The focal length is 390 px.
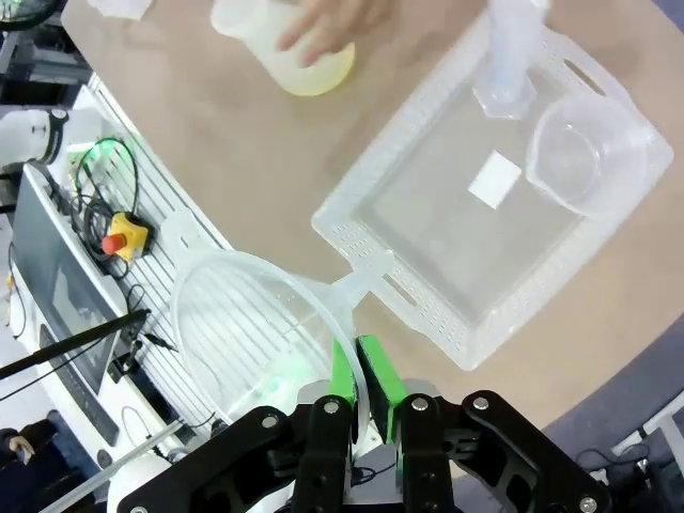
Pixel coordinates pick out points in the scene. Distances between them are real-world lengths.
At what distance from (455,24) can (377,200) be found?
0.218 m

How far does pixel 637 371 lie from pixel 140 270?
1595 mm

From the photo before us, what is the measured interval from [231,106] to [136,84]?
0.699 ft

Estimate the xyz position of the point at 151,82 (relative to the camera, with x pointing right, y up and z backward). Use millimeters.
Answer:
(-300, 280, -507)

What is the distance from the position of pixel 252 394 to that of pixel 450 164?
314 mm

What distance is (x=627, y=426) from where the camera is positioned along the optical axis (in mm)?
1135

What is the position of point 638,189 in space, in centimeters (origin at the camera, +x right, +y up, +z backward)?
(25.3, 6.3, -26.2)

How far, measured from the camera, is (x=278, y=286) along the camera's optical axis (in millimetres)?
163

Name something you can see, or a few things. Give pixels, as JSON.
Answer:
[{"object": "funnel", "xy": [251, 326]}]

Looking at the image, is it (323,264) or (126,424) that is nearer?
(323,264)

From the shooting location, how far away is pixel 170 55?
1.593ft

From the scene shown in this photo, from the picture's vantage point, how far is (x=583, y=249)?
0.299 m

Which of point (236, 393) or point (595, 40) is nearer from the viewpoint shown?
point (236, 393)

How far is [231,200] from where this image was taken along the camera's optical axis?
490 mm

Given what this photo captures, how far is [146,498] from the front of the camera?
0.066 m

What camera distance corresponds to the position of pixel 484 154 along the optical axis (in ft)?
1.225

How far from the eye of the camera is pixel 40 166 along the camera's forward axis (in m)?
0.847

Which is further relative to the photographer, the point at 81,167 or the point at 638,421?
the point at 638,421
